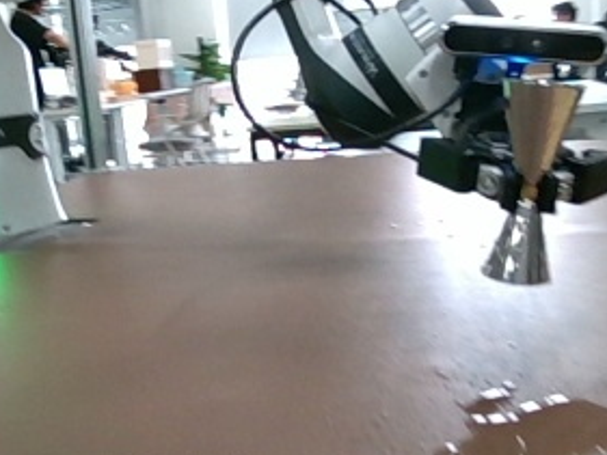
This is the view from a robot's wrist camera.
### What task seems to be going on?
Handling a jigger, perhaps pouring

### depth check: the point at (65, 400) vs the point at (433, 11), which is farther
the point at (433, 11)

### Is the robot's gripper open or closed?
It is closed around a metal hourglass-shaped object.

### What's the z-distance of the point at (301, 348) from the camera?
55.6 centimeters

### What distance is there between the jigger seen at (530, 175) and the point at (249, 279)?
31.5 centimeters

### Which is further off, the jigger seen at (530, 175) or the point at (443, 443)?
the jigger seen at (530, 175)

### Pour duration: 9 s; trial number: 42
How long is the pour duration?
The pour duration is 9 s.

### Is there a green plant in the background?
Yes, there is.

